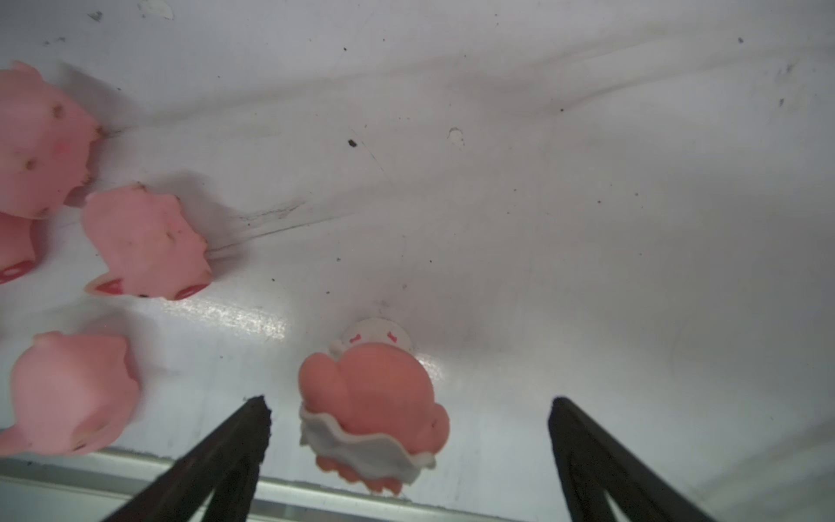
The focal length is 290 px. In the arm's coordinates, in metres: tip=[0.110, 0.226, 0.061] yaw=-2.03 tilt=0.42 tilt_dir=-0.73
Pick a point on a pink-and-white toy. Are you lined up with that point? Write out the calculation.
Pink-and-white toy: pixel (375, 397)
Where the gripper would land: (403, 413)
Offset right in the picture ~ -0.009 m
Offset up in the picture ~ 0.005 m
Picture right, in the arm's axes = (cos(yaw), sin(yaw)) = (cos(-2.03), sin(-2.03)) = (-0.443, -0.896)
Picture up, in the arm's axes = (-sin(yaw), cos(yaw)) = (0.896, -0.443)
Move = offset right * picture right + offset up * picture up = -0.009 * (-0.443, -0.896) + 0.005 * (0.896, -0.443) = (0.008, 0.006) m
New position = tip + move = (0.110, 0.226) + (0.008, 0.006) = (0.118, 0.232) m
Length of the move = sqrt(0.008**2 + 0.006**2) = 0.010 m
Lined up (within 0.02 m)? 0.010 < 0.02, so yes
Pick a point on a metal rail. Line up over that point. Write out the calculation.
Metal rail: pixel (316, 493)
Where the gripper would land: (403, 413)
Offset right in the picture ~ -0.038 m
Offset up in the picture ~ -0.068 m
Picture right, in the arm's axes = (cos(yaw), sin(yaw)) = (cos(-2.03), sin(-2.03)) = (-0.443, -0.896)
Picture up, in the arm's axes = (-sin(yaw), cos(yaw)) = (0.896, -0.443)
Move = offset right * picture right + offset up * picture up = -0.038 * (-0.443, -0.896) + (-0.068) * (0.896, -0.443) = (-0.044, 0.064) m
New position = tip + move = (0.110, 0.226) + (-0.044, 0.064) = (0.066, 0.290) m
Length of the move = sqrt((-0.044)**2 + 0.064**2) = 0.078 m
Already lined up (within 0.02 m)? 0.078 >= 0.02, so no
